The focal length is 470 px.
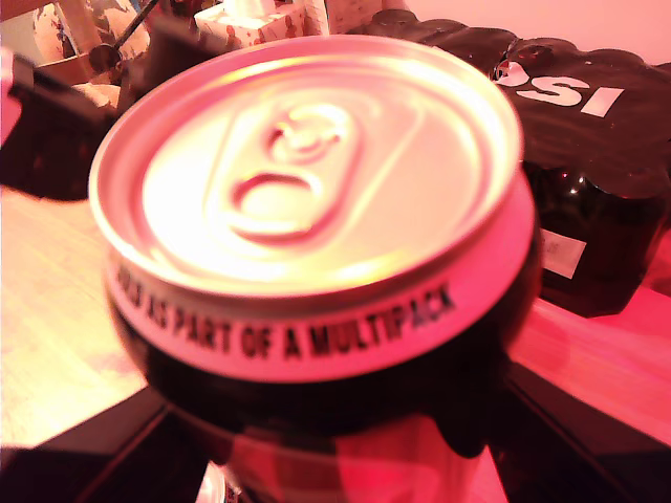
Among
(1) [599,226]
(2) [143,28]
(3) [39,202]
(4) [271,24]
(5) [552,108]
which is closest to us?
(1) [599,226]

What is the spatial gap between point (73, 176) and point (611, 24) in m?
0.533

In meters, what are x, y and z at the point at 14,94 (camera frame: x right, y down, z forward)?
(-0.167, -0.081, 0.242)

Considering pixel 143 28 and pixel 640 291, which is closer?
pixel 640 291

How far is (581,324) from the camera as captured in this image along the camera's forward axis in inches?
15.56

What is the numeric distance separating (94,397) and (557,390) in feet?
1.216

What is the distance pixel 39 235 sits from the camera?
0.522 m

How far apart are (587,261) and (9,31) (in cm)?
106.6

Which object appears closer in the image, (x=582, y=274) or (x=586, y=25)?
(x=582, y=274)

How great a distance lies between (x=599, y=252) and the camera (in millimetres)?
357

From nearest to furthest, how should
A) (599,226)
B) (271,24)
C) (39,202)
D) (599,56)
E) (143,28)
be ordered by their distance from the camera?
(599,226) < (599,56) < (39,202) < (271,24) < (143,28)

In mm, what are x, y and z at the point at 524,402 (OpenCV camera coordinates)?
(38, 31, 98)

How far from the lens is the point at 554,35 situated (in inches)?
21.28

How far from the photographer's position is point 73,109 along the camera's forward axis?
10.34 inches

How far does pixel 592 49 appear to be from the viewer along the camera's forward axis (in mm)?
524

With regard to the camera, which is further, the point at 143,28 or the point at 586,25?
the point at 143,28

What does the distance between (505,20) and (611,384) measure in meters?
0.427

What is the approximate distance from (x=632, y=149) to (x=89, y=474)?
0.407m

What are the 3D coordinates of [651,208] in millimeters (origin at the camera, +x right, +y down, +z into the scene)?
(212, -32, 327)

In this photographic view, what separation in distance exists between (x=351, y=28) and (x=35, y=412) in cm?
55.6

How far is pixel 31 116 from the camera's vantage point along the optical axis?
9.83 inches

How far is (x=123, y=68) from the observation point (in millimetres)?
747

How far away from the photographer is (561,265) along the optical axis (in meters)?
0.381
